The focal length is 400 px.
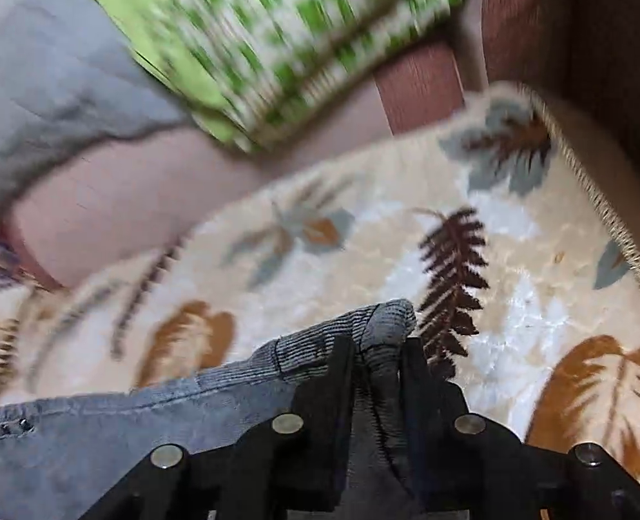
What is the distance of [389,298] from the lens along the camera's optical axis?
12.59 inches

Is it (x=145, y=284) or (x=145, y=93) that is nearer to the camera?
(x=145, y=93)

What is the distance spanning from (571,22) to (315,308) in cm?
44.6

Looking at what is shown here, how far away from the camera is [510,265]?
0.289 m

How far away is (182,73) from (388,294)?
0.296 meters

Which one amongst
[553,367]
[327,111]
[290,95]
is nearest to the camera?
[553,367]

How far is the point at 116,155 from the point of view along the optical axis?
475 mm

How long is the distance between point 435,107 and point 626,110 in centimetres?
22.8

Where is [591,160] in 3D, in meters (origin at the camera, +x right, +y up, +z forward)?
(0.261, 0.096, 0.311)

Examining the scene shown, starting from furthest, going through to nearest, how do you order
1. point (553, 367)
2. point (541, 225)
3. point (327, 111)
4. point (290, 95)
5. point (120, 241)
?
point (120, 241)
point (327, 111)
point (290, 95)
point (541, 225)
point (553, 367)

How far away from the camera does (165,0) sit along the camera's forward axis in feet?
1.100

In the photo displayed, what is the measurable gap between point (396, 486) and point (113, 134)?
51.0cm

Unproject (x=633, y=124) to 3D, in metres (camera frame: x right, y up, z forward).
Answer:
(0.316, 0.138, 0.295)

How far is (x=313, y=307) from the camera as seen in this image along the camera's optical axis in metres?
0.346

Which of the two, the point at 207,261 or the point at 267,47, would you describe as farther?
the point at 207,261

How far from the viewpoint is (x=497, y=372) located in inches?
9.72

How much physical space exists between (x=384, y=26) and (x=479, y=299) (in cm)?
28.5

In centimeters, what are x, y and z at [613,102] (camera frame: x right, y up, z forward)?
(31.2, 16.9, 31.6)

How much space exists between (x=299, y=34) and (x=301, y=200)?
0.188 meters

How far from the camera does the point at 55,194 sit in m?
0.512

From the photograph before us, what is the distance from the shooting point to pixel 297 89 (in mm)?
374

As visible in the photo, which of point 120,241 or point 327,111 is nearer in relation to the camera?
point 327,111

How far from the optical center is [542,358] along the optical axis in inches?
9.26
